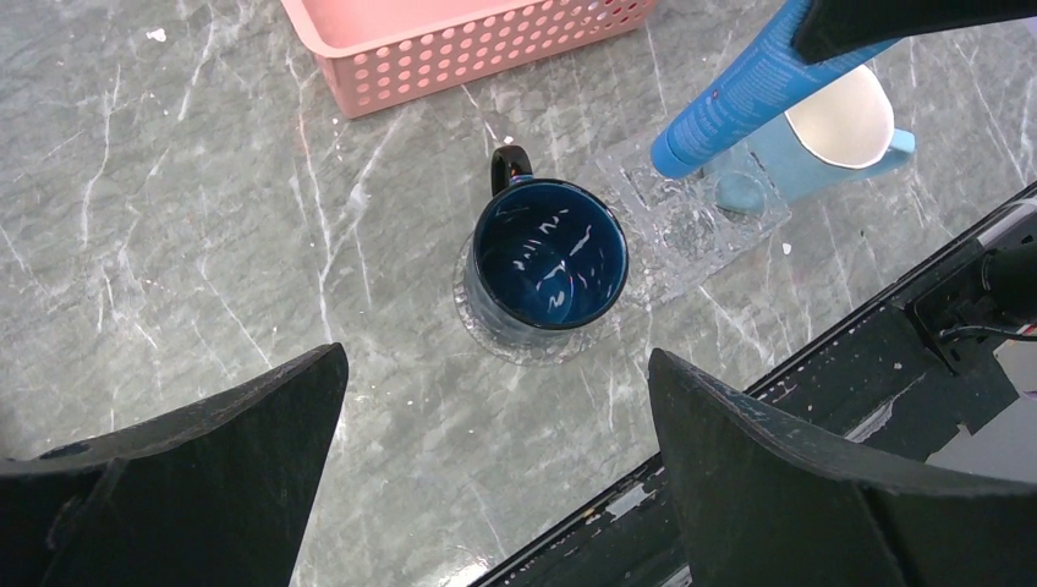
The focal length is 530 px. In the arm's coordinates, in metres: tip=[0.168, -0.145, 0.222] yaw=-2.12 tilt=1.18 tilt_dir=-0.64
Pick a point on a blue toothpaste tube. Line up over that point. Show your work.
Blue toothpaste tube: at (768, 80)
Where the gripper would land: (438, 410)
Offset right in the picture: about 0.112 m
Offset up in the picture: about 0.120 m
Picture right, in the arm's axes = (cos(yaw), sin(yaw)) = (cos(-2.12), sin(-2.12)) = (-0.522, -0.853)
Picture up, in the arm's axes = (-sin(yaw), cos(yaw)) = (0.853, -0.522)
Move = offset right * picture right + offset up * picture up = 0.112 * (-0.522, -0.853) + 0.120 * (0.853, -0.522) = (0.044, -0.158) m
New position = tip + move = (0.168, -0.145) + (0.044, -0.158) = (0.212, -0.303) m
Length of the move = sqrt(0.044^2 + (-0.158)^2) = 0.164 m
Already lined up (within 0.02 m)? 0.164 >= 0.02, so no
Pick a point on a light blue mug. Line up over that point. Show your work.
Light blue mug: at (855, 149)
Where the gripper would land: (438, 410)
Offset right in the picture: about 0.259 m
Offset up in the picture: about 0.168 m
Picture right, in the arm's axes = (cos(yaw), sin(yaw)) = (cos(-2.12), sin(-2.12)) = (-0.522, -0.853)
Picture up, in the arm's axes = (-sin(yaw), cos(yaw)) = (0.853, -0.522)
Move = offset right * picture right + offset up * picture up = 0.259 * (-0.522, -0.853) + 0.168 * (0.853, -0.522) = (0.008, -0.309) m
New position = tip + move = (0.168, -0.145) + (0.008, -0.309) = (0.176, -0.454) m
Length of the move = sqrt(0.008^2 + (-0.309)^2) = 0.309 m
Already lined up (within 0.02 m)? 0.309 >= 0.02, so no
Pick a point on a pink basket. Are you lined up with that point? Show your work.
Pink basket: at (398, 49)
Where the gripper would land: (438, 410)
Offset right in the picture: about -0.042 m
Offset up in the picture: about 0.212 m
Picture right, in the arm's axes = (cos(yaw), sin(yaw)) = (cos(-2.12), sin(-2.12)) = (-0.522, -0.853)
Picture up, in the arm's axes = (-sin(yaw), cos(yaw)) = (0.853, -0.522)
Move = offset right * picture right + offset up * picture up = -0.042 * (-0.522, -0.853) + 0.212 * (0.853, -0.522) = (0.203, -0.075) m
New position = tip + move = (0.168, -0.145) + (0.203, -0.075) = (0.371, -0.220) m
Length of the move = sqrt(0.203^2 + (-0.075)^2) = 0.216 m
Lined up (within 0.02 m)? 0.216 >= 0.02, so no
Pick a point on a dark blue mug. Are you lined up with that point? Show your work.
Dark blue mug: at (546, 269)
Where the gripper would land: (438, 410)
Offset right in the picture: about 0.068 m
Offset up in the picture: about 0.096 m
Picture right, in the arm's axes = (cos(yaw), sin(yaw)) = (cos(-2.12), sin(-2.12)) = (-0.522, -0.853)
Picture up, in the arm's axes = (-sin(yaw), cos(yaw)) = (0.853, -0.522)
Move = offset right * picture right + offset up * picture up = 0.068 * (-0.522, -0.853) + 0.096 * (0.853, -0.522) = (0.046, -0.108) m
New position = tip + move = (0.168, -0.145) + (0.046, -0.108) = (0.214, -0.253) m
Length of the move = sqrt(0.046^2 + (-0.108)^2) = 0.117 m
Lined up (within 0.02 m)? 0.117 >= 0.02, so no
